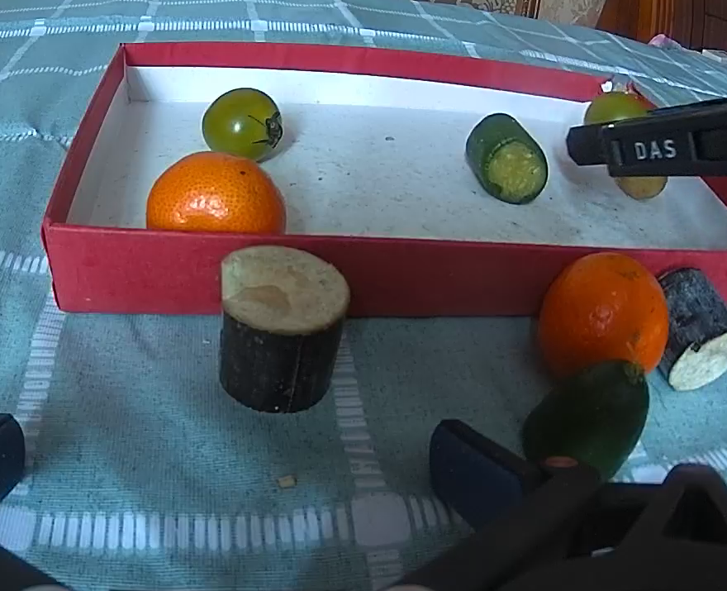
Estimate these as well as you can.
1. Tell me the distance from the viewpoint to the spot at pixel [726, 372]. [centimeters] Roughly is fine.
21 centimeters.
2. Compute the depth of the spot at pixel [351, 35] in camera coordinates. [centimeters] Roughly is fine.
46 centimeters.
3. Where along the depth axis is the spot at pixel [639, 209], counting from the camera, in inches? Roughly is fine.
12 inches.
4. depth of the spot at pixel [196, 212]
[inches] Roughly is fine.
7 inches.
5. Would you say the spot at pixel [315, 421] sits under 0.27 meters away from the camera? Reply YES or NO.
YES.
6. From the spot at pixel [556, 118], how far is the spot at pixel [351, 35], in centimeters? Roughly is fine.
19 centimeters.
